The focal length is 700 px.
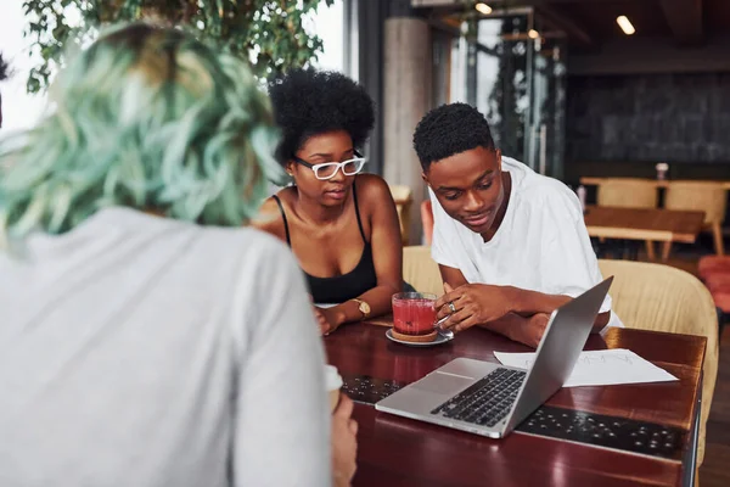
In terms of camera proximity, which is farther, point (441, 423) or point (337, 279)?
point (337, 279)

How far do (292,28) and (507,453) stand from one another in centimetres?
286

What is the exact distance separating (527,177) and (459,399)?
0.86m

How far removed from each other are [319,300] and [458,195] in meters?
0.61

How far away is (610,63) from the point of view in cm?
1102

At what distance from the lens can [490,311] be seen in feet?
5.21

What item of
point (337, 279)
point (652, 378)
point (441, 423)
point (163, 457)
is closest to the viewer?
point (163, 457)

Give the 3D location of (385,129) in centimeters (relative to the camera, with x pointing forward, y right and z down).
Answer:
(699, 20, -113)

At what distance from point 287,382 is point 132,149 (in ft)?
0.78

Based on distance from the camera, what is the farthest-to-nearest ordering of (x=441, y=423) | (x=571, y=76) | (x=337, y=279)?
(x=571, y=76) → (x=337, y=279) → (x=441, y=423)

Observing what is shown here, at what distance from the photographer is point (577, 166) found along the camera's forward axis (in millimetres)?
11391

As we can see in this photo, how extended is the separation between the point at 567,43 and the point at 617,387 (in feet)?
33.4

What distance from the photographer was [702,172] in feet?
34.1

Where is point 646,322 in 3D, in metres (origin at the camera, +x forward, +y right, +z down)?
(2.01, 0.81, 0.22)

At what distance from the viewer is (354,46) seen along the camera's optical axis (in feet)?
21.8

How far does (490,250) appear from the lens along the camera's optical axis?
192cm

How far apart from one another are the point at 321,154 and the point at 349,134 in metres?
0.22

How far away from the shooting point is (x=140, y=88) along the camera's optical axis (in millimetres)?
592

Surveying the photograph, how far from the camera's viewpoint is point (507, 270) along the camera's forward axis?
6.23 ft

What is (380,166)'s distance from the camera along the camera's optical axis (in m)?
7.07

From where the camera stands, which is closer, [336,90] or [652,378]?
[652,378]

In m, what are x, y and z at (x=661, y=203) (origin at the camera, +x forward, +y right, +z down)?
(9.39, 3.97, -0.53)

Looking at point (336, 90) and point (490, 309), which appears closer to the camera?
point (490, 309)
